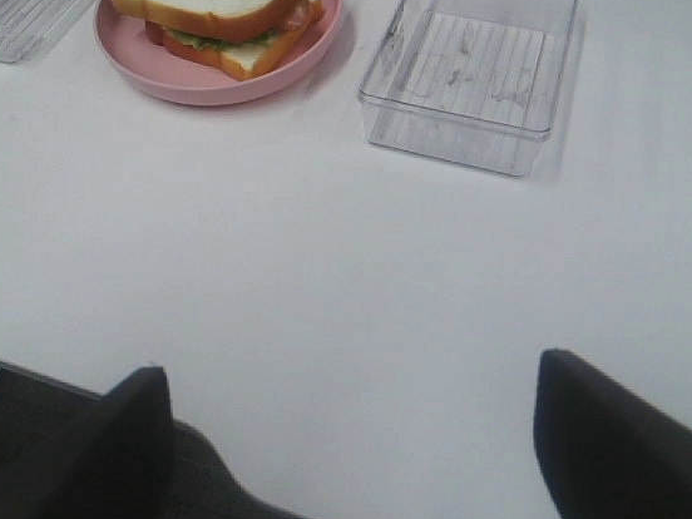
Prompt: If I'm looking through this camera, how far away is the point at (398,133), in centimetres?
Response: about 44.5 cm

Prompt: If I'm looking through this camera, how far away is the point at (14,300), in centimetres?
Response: about 39.0 cm

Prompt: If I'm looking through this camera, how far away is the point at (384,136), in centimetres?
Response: about 45.1 cm

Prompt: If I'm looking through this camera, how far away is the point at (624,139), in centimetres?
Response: about 46.4 cm

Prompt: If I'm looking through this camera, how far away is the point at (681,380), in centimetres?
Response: about 36.0 cm

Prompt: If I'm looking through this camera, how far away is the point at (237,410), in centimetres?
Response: about 35.0 cm

